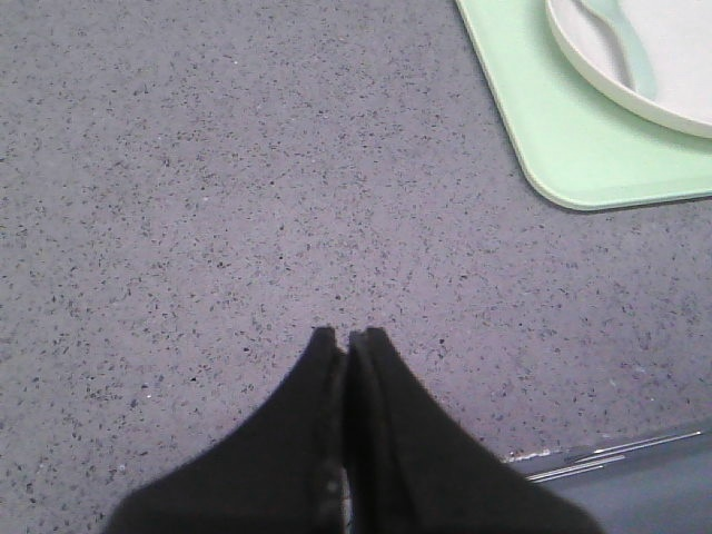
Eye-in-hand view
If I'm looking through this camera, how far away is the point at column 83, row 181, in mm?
324

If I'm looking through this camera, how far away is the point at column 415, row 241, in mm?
317

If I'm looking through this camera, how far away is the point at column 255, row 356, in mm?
277

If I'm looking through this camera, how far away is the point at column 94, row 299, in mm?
288

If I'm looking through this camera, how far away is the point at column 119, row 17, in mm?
396

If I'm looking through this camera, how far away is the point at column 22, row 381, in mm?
265

